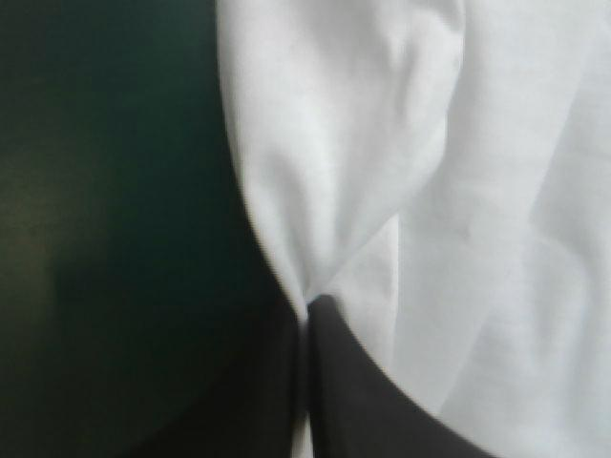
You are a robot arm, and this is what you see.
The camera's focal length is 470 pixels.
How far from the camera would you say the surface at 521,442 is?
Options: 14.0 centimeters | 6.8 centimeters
14.0 centimeters
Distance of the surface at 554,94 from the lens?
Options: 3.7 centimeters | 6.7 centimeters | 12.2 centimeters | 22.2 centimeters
12.2 centimeters
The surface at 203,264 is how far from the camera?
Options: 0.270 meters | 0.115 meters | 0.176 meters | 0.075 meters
0.115 meters
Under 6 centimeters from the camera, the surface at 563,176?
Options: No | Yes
No
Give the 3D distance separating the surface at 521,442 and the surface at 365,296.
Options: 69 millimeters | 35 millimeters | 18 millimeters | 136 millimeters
69 millimeters
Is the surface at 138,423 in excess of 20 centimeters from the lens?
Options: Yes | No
No
